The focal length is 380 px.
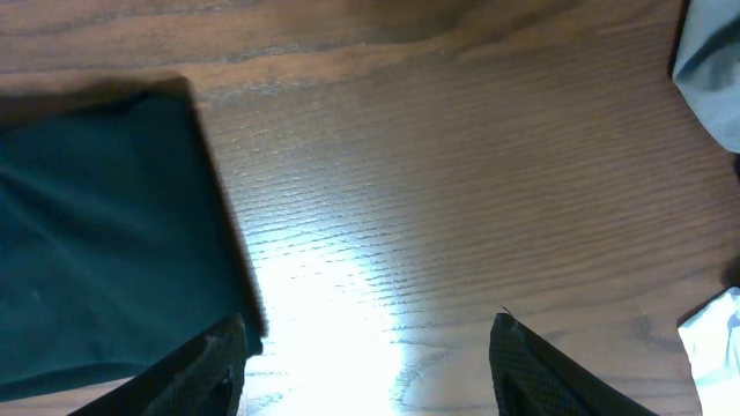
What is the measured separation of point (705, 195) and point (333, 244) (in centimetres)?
23.0

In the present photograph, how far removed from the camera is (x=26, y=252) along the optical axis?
224mm

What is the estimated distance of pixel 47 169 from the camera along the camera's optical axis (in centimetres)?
21.2

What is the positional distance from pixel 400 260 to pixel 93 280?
0.189 meters

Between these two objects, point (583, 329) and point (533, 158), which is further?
point (583, 329)

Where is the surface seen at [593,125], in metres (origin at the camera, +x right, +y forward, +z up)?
(0.132, 0.216, 0.047)

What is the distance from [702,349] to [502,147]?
200mm

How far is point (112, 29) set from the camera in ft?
0.644

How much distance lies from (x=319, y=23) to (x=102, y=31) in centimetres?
11.5

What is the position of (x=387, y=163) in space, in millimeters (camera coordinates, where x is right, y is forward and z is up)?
(12, 218, 25)

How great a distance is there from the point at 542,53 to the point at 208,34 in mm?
181

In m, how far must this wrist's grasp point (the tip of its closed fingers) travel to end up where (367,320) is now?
0.152

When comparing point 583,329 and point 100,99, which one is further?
point 583,329

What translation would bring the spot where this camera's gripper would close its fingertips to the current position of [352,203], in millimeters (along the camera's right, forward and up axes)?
(-8, 128, 36)

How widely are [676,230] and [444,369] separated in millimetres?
172

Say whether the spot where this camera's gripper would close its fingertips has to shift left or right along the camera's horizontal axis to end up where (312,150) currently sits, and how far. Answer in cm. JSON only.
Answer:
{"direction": "left", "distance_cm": 3.0}

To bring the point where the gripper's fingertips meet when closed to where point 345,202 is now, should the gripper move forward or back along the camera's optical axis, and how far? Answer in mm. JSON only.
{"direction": "forward", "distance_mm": 128}

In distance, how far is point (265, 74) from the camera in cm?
20.4

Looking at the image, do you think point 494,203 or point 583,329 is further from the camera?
point 583,329

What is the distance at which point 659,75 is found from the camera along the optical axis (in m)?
0.210

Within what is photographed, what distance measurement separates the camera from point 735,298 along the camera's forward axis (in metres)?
0.241

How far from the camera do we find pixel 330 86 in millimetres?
206

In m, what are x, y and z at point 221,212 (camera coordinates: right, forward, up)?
(-0.086, 0.222, -0.003)

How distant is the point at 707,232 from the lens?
0.234 m

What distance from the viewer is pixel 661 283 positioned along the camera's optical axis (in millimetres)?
241
